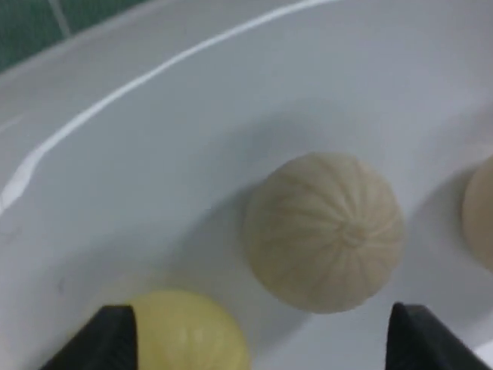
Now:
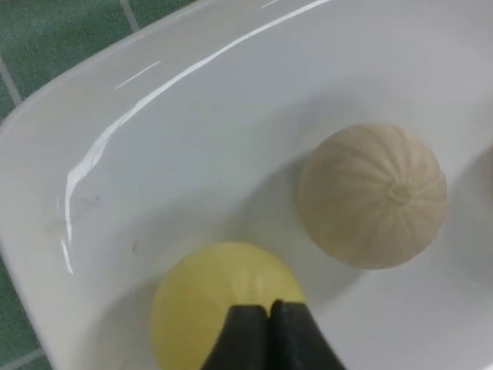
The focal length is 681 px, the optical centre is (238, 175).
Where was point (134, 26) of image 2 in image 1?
[65, 30]
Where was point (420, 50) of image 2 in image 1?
[382, 71]
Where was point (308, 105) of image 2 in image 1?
[259, 128]
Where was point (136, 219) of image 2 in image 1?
[62, 252]
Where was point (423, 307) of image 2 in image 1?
[372, 346]
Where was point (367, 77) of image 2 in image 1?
[324, 99]
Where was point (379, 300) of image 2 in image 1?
[327, 339]
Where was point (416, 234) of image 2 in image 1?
[370, 280]
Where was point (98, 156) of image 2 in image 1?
[20, 181]
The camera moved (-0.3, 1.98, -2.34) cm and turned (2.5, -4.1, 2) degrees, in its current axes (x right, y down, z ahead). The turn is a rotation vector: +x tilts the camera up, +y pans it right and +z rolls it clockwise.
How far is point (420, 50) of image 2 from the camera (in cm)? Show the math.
In image 1: (382, 71)
Lens distortion: small
With the camera's turn undone = (382, 71) rotated by (-2.5, 4.1, -2) degrees = (429, 94)
Shift in y = 94 - 50 = 44 px
Pixels from centre = 94 - 175 = -81 px
Depth = (focal length × move down - pixels from centre × move ahead) / shift = (681 × 1.98 - (-81) × (-2.34)) / 44 = (1348.38 - 189.54) / 44 = 1158.84 / 44 = 26.3 cm
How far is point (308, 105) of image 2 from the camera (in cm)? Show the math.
In image 1: (259, 128)
Lens distortion: small
With the camera's turn undone = (259, 128) rotated by (-2.5, 4.1, -2) degrees = (307, 156)
Shift in y = 156 - 105 = 51 px
Pixels from centre = 156 - 175 = -19 px
Depth = (focal length × move down - pixels from centre × move ahead) / shift = (681 × 1.98 - (-19) × (-2.34)) / 51 = (1348.38 - 44.46) / 51 = 1303.92 / 51 = 25.6 cm
